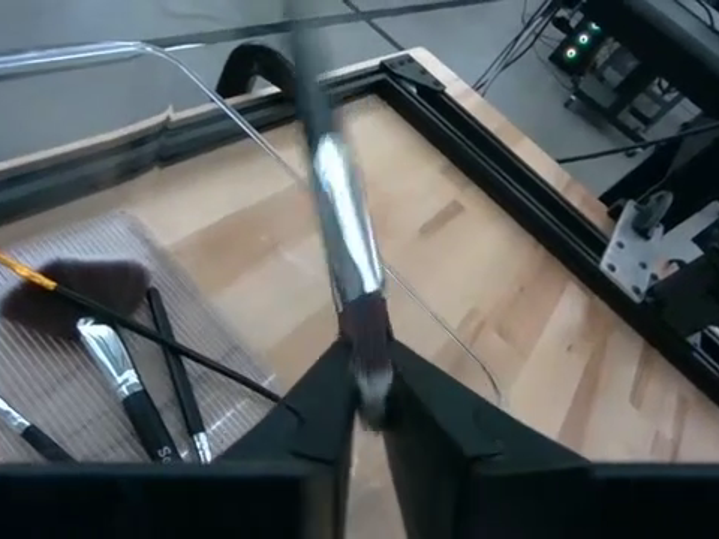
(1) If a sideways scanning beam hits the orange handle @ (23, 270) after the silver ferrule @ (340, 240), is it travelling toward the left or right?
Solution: Left
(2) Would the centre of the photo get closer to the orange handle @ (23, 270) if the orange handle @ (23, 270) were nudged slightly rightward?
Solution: Yes
